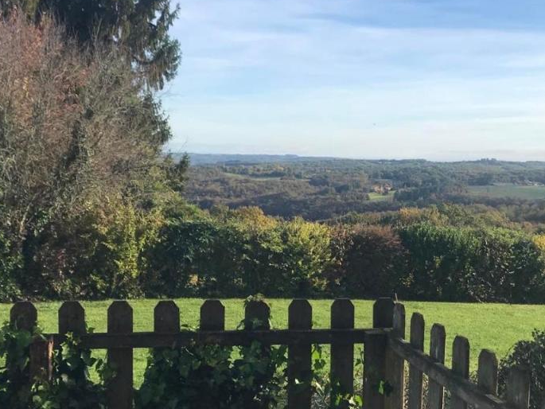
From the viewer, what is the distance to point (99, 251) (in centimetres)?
1503

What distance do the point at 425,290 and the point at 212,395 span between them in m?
14.0

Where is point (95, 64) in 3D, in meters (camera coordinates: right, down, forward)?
(-4.95, -3.93, 19.53)

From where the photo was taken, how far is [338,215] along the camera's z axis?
29.1m

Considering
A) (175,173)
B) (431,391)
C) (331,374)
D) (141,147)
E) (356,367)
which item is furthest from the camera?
(175,173)

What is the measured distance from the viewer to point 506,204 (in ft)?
115

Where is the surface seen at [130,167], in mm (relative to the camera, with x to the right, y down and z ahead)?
(-3855, -991, 18714)

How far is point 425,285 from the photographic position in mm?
16563

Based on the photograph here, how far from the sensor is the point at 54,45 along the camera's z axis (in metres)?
19.4

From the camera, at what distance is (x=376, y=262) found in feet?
54.2

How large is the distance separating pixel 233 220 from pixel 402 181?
94.4 feet

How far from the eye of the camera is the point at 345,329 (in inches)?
136

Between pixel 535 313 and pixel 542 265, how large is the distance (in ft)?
9.23

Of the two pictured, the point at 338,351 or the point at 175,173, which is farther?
the point at 175,173

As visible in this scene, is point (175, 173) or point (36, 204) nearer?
point (36, 204)

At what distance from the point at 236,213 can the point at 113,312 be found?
22.1 m

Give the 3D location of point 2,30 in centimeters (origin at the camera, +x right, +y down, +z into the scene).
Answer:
(-669, -431, 1743)

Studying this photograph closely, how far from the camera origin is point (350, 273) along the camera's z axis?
54.4 ft

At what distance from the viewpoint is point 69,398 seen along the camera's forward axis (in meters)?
3.22

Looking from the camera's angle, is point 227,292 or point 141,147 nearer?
point 227,292

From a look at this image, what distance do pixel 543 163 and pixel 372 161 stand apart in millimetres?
17176

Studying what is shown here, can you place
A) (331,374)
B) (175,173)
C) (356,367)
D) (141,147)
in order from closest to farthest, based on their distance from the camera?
(331,374) < (356,367) < (141,147) < (175,173)

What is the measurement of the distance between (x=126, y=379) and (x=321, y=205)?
30916mm
